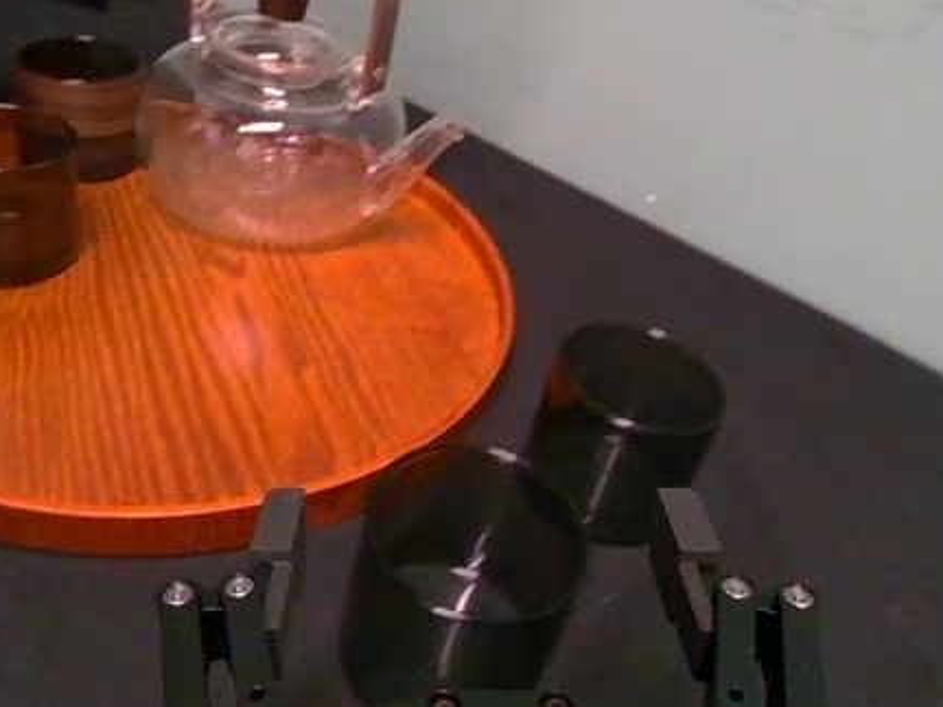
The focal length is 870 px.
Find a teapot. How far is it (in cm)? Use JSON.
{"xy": [274, 134], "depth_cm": 41.8}
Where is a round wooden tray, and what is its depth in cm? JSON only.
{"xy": [119, 406], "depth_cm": 33.2}
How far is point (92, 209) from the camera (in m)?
0.45
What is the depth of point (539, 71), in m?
0.60
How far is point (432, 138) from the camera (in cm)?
42.3
